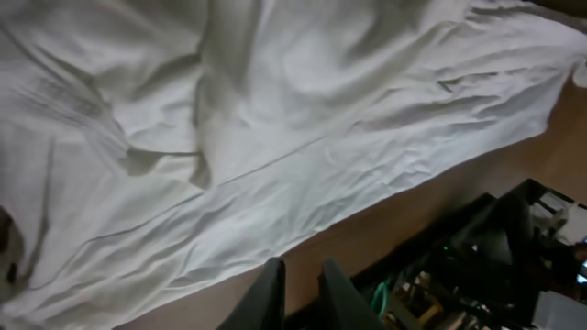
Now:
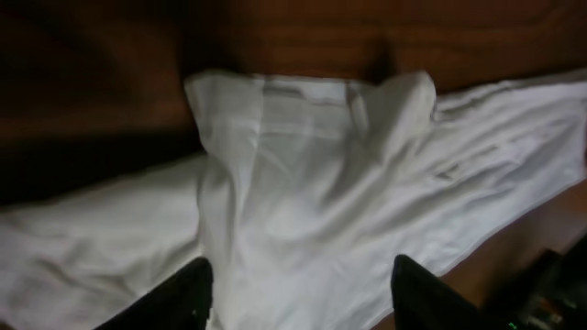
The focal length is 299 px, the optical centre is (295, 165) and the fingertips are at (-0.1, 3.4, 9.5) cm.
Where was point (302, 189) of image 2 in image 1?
[329, 31]
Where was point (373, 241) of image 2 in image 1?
[366, 135]
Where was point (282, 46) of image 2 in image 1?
out of view
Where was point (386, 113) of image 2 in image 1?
out of view
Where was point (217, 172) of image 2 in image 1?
out of view
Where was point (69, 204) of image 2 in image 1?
out of view
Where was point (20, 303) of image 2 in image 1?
out of view
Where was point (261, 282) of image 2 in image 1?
[261, 133]
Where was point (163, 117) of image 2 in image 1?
out of view
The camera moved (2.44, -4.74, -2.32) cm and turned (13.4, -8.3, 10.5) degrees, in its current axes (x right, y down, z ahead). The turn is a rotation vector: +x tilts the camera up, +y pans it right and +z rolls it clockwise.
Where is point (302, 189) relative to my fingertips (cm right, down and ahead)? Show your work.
Match in image 1: (329, 31)
Lens distortion: small
With the camera's turn undone = (329, 31) rotated by (-13.4, 8.3, -10.5) degrees = (352, 99)
Shift in y = 99 - 189 = -90 px
Pixels from centre = 99 - 165 = -66 px
Depth = (focal length * move down - pixels from centre * move ahead) / shift = (299 * (-4.74) - (-66) * (-2.32)) / (-90) = (-1417.26 - 153.12) / (-90) = -1570.38 / (-90) = 17.4 cm
Right of the camera = (x - centre x) * depth / focal length = (302 - 295) * 17.4 / 299 = 0.4 cm
Down from the camera = (y - centre y) * depth / focal length = (189 - 165) * 17.4 / 299 = 1.4 cm
From the fingertips = (right, down, depth) - fingertips = (0.4, 1.4, 17.4) - (-0.1, 3.4, 9.5) = (0.5, -2.0, 7.9) cm
Would the fingertips close on that exact spot? no
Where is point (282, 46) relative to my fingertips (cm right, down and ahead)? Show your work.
Match in image 1: out of view, so can't triangulate
Depth by eye ≈ 17.4 cm
Right of the camera = (x - centre x) * depth / focal length = (282 - 295) * 17.4 / 299 = -0.8 cm
Down from the camera = (y - centre y) * depth / focal length = (46 - 165) * 17.4 / 299 = -6.9 cm
From the fingertips = (right, down, depth) - fingertips = (-0.8, -6.9, 17.4) - (-0.1, 3.4, 9.5) = (-0.7, -10.3, 7.9) cm
Would the fingertips close on that exact spot? no
